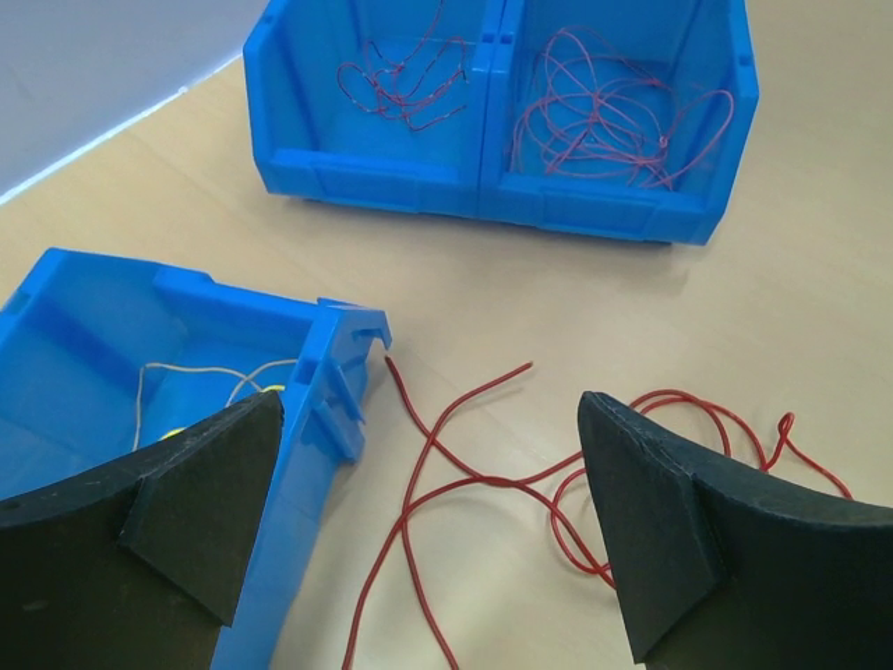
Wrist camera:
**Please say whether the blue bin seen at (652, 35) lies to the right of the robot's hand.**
Yes.

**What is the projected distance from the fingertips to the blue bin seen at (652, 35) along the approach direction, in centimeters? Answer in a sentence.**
Depth-wise, along the approach, the blue bin seen at (652, 35) lies in front of the fingers by 40.3 cm.

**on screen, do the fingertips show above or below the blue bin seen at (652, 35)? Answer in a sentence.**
In the shot, the fingertips are below the blue bin seen at (652, 35).

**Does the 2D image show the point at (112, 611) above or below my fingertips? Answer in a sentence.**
The point at (112, 611) appears below the fingertips in the 2D image.

